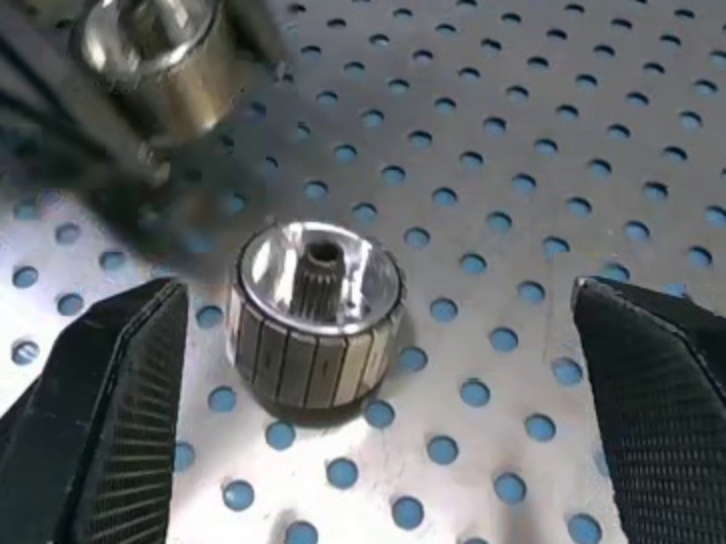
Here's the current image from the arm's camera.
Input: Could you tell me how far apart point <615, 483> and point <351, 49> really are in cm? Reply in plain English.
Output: Taking depth into account, point <615, 483> and point <351, 49> are 17.2 cm apart.
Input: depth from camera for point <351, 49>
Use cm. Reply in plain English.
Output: The distance from the camera to point <351, 49> is 23.9 cm.
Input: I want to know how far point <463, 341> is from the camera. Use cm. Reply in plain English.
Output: In this image, the depth of point <463, 341> is roughly 18.4 cm.
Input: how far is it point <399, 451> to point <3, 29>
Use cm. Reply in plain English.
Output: The straight-line distance between point <399, 451> and point <3, 29> is 12.3 cm.
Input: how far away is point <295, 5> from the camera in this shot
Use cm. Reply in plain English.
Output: The range from the camera to point <295, 5> is 25.1 cm.
